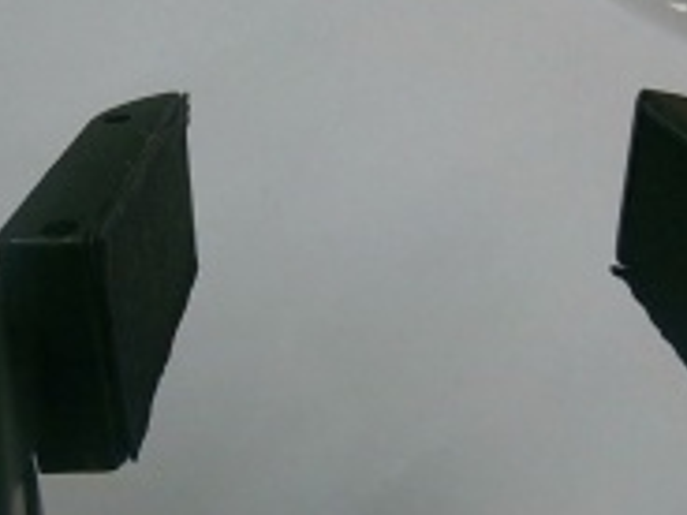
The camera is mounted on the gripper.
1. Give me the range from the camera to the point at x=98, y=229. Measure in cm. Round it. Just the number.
8
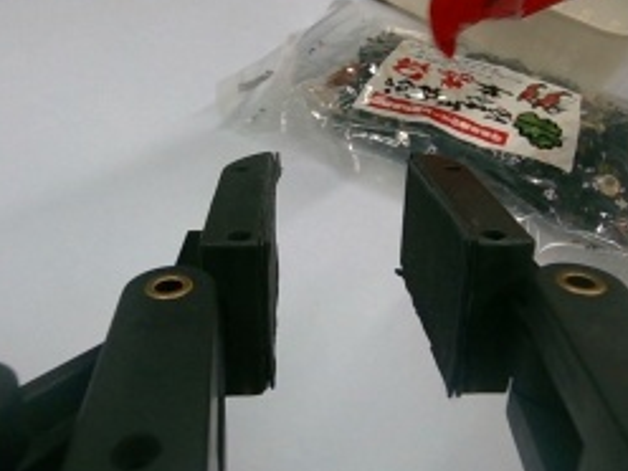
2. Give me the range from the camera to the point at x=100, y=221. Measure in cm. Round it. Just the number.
24
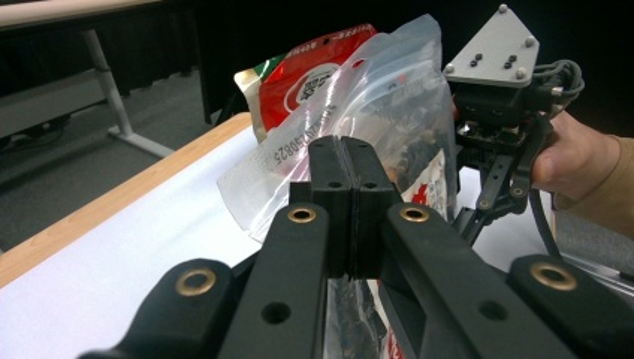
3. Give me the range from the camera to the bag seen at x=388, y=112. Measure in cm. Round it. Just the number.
15
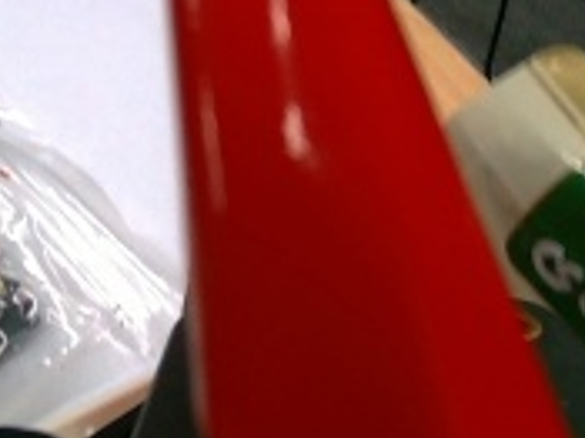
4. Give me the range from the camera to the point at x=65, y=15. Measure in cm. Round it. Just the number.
36
